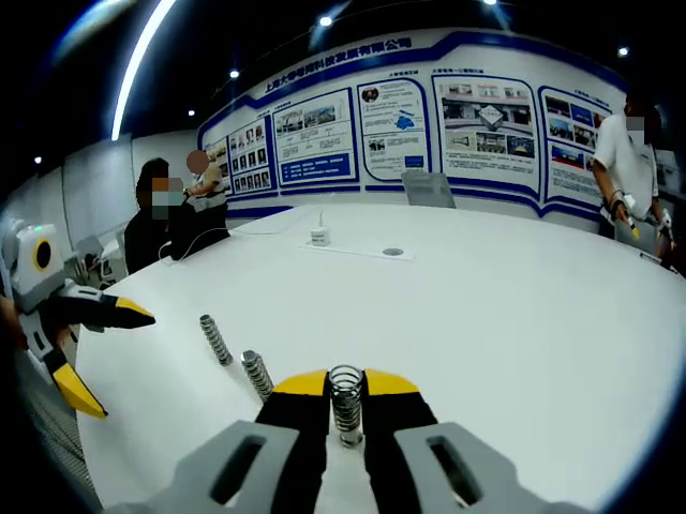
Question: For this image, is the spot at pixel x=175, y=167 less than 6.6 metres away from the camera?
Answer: yep

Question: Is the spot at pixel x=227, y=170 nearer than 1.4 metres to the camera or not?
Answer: nope

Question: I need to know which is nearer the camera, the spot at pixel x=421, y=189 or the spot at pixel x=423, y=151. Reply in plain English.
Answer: I'd say the spot at pixel x=421, y=189.

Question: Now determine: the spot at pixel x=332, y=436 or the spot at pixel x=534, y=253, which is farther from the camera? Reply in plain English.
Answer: The spot at pixel x=534, y=253 is more distant.

